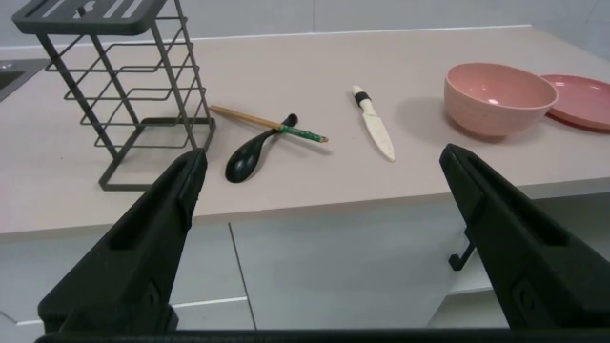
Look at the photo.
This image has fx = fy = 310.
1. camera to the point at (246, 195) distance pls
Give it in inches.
Close to 14.9 inches.
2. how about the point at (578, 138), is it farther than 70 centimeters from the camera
no
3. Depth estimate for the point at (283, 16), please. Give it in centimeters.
78.2 centimeters, roughly.
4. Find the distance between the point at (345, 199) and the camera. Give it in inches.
It's about 14.6 inches away.
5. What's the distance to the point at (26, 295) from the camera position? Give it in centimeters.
Close to 45.8 centimeters.
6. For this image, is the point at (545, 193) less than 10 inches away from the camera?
no
